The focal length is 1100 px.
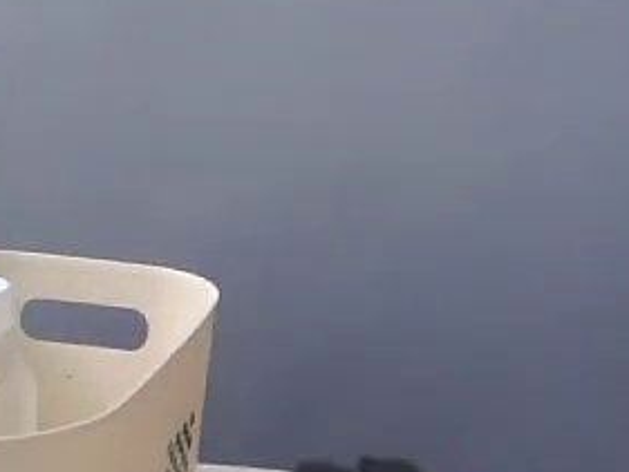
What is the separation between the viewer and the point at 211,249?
3.167 ft

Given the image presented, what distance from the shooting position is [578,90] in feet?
2.962

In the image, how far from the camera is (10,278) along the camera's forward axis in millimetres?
641

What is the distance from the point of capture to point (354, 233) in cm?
94.9

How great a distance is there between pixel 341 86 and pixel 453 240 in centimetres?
16.3

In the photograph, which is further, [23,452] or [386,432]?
[386,432]

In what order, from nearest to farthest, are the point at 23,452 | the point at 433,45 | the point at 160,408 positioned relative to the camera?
the point at 23,452 → the point at 160,408 → the point at 433,45

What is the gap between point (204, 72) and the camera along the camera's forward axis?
0.925 m

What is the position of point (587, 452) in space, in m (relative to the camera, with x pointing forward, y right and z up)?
(0.981, 0.245, -0.195)

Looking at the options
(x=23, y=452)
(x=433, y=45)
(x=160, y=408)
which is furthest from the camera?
(x=433, y=45)

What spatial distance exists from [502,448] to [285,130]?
34.6 cm

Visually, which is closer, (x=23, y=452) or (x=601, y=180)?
(x=23, y=452)

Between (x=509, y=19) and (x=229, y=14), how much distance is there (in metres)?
0.229

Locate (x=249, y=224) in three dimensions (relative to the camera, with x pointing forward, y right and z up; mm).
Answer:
(956, -56, 10)

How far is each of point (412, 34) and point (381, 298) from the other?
22.9 centimetres

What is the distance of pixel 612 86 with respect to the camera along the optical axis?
0.900 m

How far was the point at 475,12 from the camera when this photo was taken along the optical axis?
0.894m

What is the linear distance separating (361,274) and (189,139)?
7.37 inches

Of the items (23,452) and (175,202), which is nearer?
(23,452)

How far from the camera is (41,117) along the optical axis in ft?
3.111

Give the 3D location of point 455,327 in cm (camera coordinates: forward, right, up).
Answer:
(96.3, 12.4, -8.1)

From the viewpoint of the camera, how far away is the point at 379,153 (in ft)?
3.051

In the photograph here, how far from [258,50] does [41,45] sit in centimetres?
18.1
